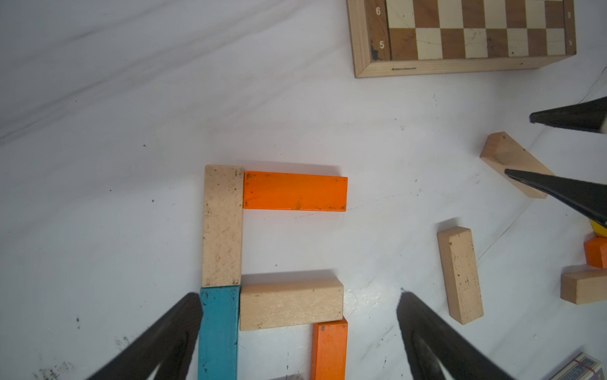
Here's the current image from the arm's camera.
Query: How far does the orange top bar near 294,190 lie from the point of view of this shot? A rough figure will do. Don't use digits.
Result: Seven inches
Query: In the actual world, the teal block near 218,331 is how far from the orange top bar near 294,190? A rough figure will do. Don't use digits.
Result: Five inches
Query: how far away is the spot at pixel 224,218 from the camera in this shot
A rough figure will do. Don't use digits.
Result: Seven inches
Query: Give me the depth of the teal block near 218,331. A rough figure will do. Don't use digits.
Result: Seven inches
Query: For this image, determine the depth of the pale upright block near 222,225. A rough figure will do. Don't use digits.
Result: Seven inches
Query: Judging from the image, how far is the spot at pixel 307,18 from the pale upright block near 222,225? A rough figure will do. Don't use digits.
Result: Seven inches
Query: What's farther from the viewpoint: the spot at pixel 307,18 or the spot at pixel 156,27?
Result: The spot at pixel 307,18
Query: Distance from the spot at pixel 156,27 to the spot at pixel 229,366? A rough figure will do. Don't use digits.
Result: Ten inches
